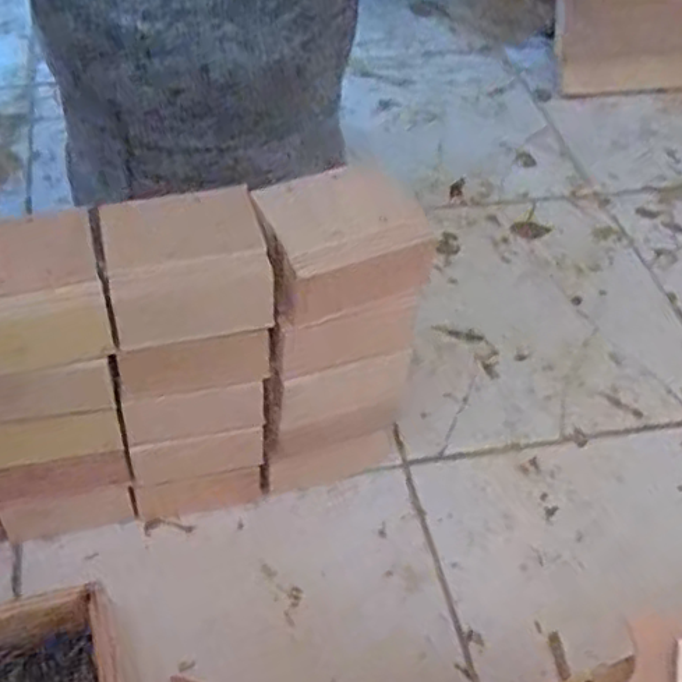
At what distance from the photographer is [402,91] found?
1.013 m

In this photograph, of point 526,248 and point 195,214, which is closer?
point 195,214

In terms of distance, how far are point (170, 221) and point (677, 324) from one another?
1.688 feet

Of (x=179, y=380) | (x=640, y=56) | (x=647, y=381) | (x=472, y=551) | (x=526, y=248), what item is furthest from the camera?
(x=640, y=56)

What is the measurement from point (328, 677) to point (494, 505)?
0.609 feet

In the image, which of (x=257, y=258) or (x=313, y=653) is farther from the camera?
(x=313, y=653)

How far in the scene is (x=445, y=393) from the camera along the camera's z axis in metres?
0.705

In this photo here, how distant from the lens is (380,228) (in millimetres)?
495

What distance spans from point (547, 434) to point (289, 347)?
0.914ft

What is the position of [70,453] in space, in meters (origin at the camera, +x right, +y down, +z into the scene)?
(-0.177, 0.074, 0.527)

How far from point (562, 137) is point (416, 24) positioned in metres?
0.290

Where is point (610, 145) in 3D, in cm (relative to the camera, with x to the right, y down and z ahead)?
(31.1, -22.6, 98.6)

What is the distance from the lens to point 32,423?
1.633ft

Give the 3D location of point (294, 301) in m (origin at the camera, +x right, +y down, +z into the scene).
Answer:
(-0.028, -0.023, 0.490)

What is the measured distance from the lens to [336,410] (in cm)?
58.0

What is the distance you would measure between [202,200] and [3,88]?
24.56 inches

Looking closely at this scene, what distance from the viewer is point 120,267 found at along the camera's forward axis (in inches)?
17.92

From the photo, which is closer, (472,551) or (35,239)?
(35,239)

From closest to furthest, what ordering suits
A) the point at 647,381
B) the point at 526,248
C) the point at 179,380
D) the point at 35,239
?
the point at 35,239
the point at 179,380
the point at 647,381
the point at 526,248

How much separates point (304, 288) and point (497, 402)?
28.4cm

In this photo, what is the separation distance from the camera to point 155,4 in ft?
1.753

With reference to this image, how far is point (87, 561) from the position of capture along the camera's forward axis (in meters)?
0.584

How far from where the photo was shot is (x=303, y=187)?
507 millimetres
